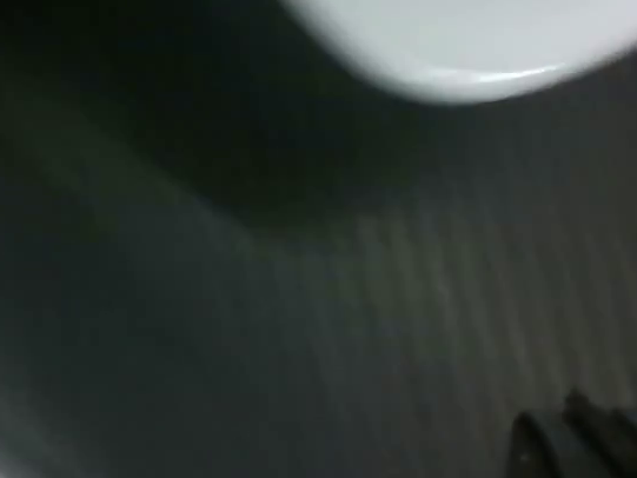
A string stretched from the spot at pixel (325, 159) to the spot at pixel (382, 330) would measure 61 mm.
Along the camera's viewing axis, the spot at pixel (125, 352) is 349 mm out.
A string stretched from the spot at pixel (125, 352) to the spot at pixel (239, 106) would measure 93 mm.
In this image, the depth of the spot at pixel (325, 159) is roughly 370 mm.
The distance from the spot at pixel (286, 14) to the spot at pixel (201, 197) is 72 mm.
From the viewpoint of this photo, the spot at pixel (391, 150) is 375 mm away.
